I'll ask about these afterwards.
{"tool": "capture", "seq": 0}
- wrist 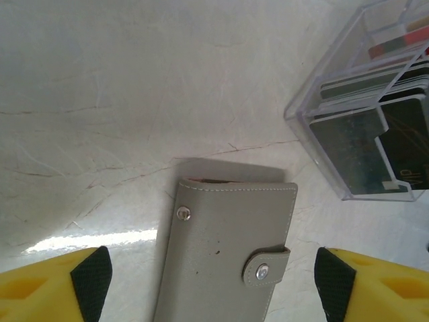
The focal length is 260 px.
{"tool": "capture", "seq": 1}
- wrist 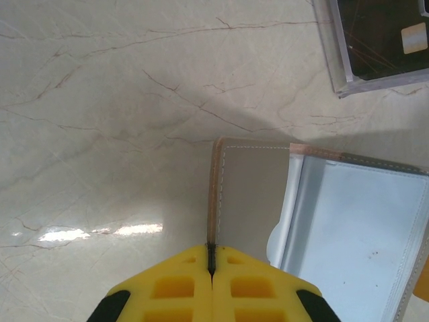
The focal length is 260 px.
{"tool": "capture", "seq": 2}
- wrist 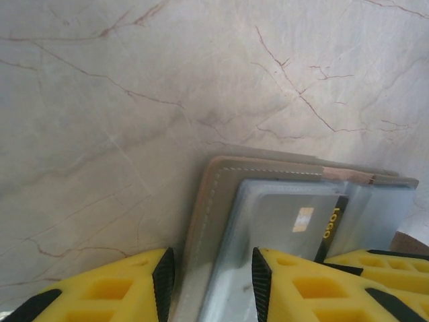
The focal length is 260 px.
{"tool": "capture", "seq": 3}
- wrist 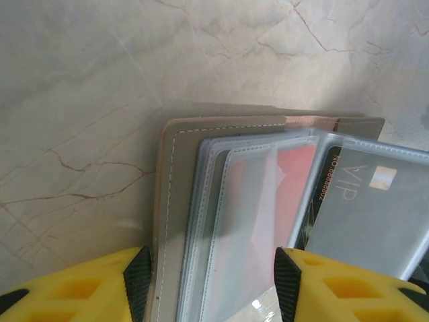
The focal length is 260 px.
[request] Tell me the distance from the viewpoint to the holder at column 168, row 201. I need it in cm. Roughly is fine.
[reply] 9
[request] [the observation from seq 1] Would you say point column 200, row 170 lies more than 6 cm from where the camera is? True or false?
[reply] True
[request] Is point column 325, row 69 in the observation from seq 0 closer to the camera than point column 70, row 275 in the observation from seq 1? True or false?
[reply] False
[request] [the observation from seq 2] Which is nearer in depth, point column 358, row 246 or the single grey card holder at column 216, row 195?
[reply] single grey card holder at column 216, row 195
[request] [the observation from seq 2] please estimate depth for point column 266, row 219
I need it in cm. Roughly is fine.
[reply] 10
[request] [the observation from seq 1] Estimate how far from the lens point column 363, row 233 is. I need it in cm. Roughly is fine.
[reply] 15
